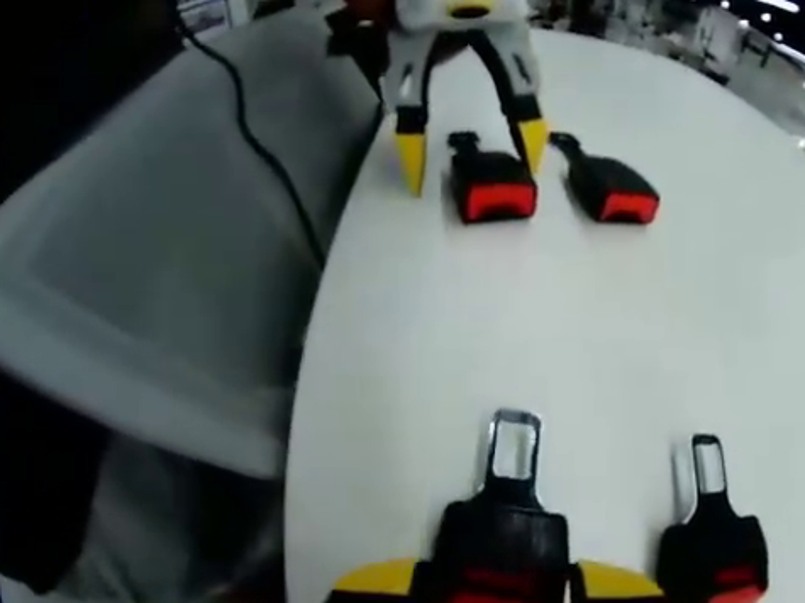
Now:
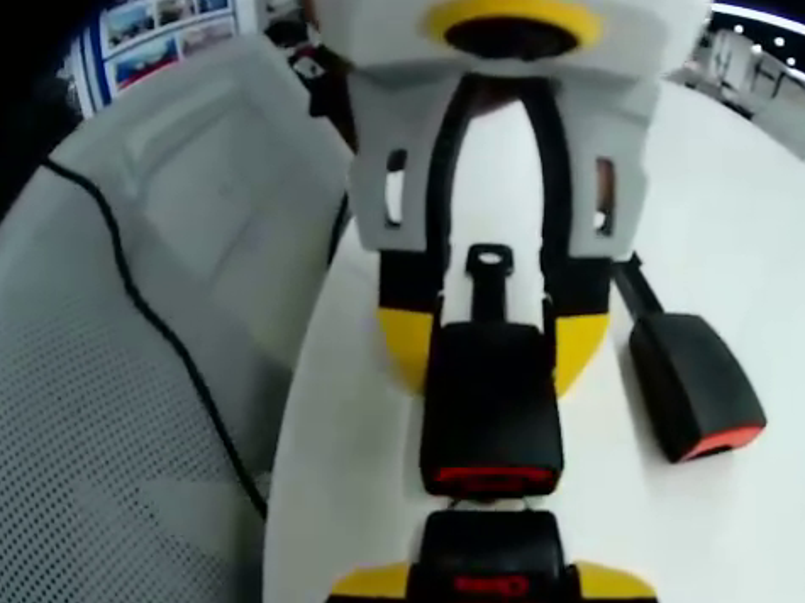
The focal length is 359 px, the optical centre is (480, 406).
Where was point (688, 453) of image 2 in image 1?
[604, 210]
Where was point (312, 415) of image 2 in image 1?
[364, 207]
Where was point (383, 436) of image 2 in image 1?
[413, 209]
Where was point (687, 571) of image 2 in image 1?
[622, 277]
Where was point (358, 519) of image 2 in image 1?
[396, 244]
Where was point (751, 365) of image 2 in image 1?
[665, 197]
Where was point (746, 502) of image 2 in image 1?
[665, 254]
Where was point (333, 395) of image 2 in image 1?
[378, 198]
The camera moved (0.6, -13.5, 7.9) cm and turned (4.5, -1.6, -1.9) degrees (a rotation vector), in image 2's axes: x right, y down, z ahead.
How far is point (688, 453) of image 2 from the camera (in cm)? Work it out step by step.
Same point in image 1: (604, 210)
Lens distortion: too large to triangulate
Estimated depth ≈ 13.3 cm
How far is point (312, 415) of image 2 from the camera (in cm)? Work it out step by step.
Same point in image 1: (364, 207)
Lens distortion: too large to triangulate
Estimated depth ≈ 15.9 cm
